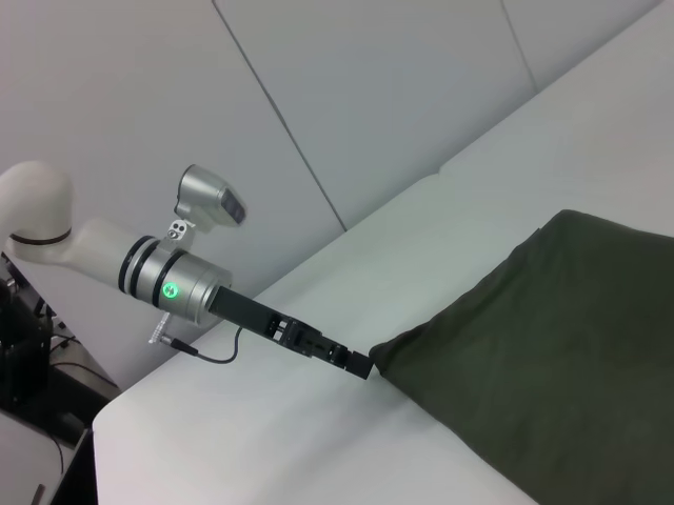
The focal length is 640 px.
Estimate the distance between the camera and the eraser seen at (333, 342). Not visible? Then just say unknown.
unknown
